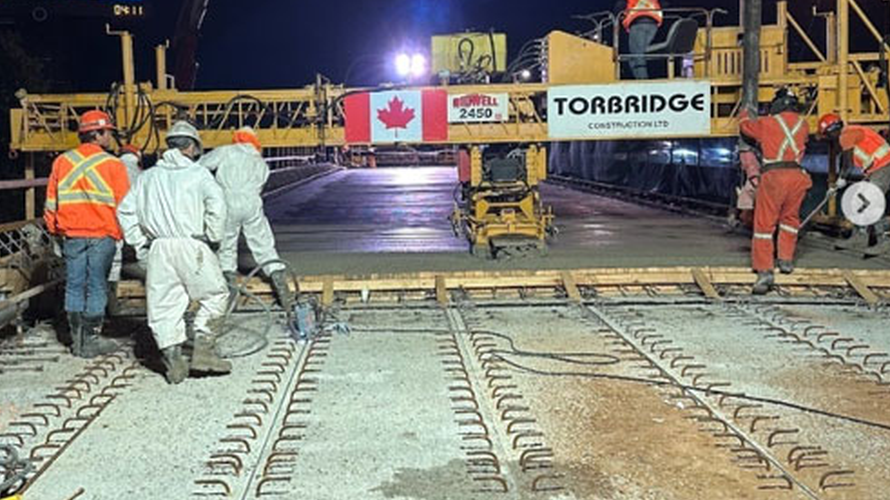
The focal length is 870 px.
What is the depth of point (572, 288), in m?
8.508
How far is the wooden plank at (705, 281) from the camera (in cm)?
850.0
